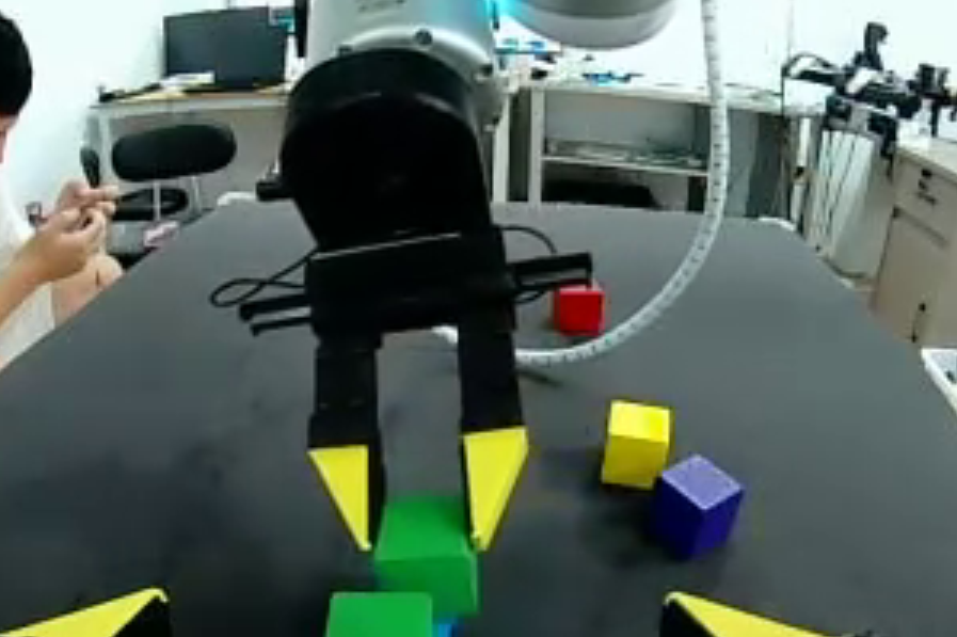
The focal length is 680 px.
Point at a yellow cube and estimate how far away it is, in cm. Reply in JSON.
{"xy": [641, 430], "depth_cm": 31.3}
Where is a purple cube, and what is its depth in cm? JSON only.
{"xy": [696, 500], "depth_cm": 26.5}
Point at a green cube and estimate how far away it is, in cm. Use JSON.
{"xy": [376, 632], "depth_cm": 18.1}
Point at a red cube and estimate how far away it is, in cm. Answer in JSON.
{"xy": [577, 308], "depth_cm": 46.5}
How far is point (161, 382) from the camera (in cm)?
42.2
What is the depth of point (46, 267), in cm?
83.8
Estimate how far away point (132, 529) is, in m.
0.299
